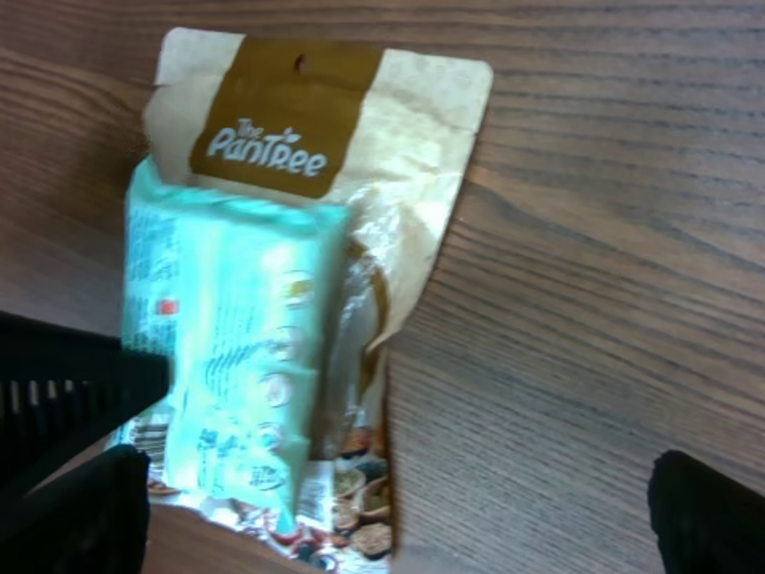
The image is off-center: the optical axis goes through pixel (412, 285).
Give the coordinates of the green packet relative to where the fingertips meet when the gripper is closed, in cm, camera axes x right, y down, z forward.
(-5.8, -4.4, 7.5)
